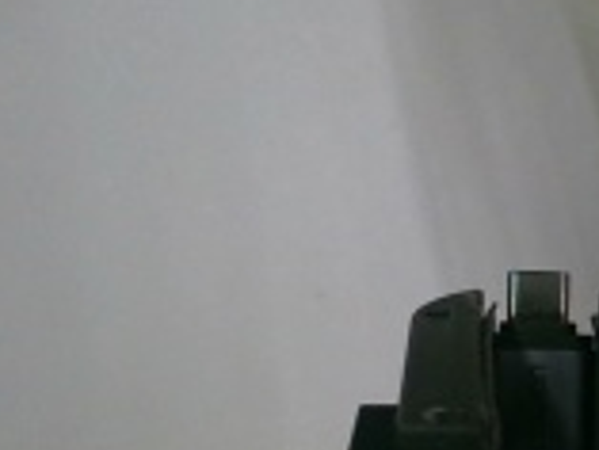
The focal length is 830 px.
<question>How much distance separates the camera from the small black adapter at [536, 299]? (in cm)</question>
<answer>About 11.0 centimeters</answer>
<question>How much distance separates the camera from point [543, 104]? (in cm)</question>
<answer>About 26.3 centimeters</answer>
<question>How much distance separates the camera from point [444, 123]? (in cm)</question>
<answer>About 26.4 centimeters</answer>
